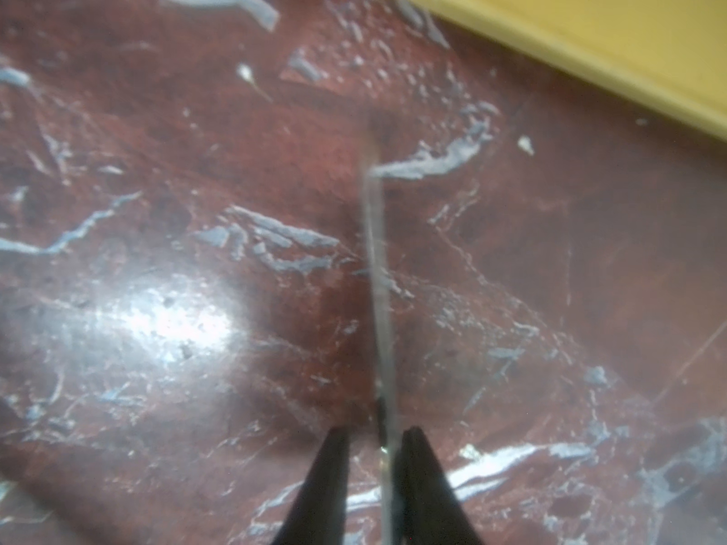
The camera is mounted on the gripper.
**Question:** Is it the spot at (411, 97) or the spot at (581, 501) that's closer to the camera?
**Answer:** The spot at (411, 97).

**Question:** Is it the spot at (65, 54) or the spot at (570, 391) that's closer to the camera?
**Answer:** The spot at (65, 54).

**Question:** Is it the soft white glare located at (170, 320) or the spot at (617, 324) that's closer to the camera?
**Answer:** The soft white glare located at (170, 320).

**Question:** How far is the soft white glare located at (170, 320) away from the spot at (65, 54) in m?
**Answer:** Approximately 0.059 m.

**Question:** From the camera, how far is the spot at (151, 208) in m?
**Answer:** Approximately 0.077 m.

